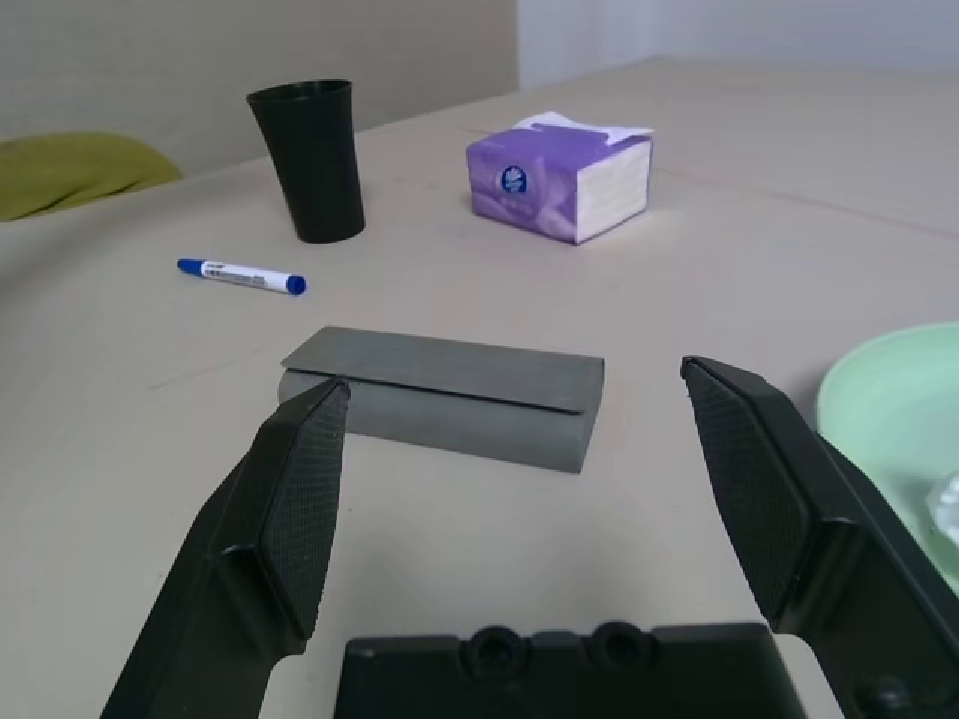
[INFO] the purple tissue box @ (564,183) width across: 3.9 inches
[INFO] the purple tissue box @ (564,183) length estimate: 6.0 inches
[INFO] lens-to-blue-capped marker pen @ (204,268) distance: 18.2 inches
